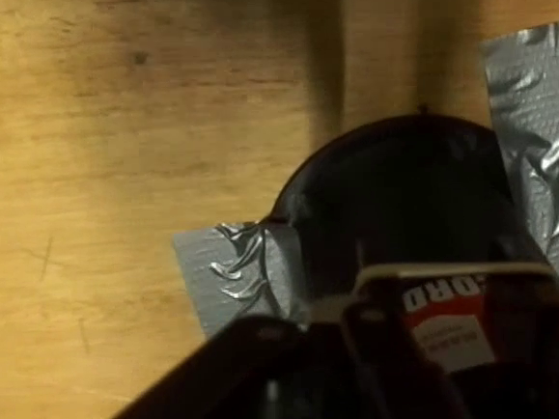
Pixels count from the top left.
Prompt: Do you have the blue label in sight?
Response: No

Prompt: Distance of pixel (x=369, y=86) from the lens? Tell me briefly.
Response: Estimated at 22.8 cm.

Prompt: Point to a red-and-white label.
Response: (x=462, y=339)

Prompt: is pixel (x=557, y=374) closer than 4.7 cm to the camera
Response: No

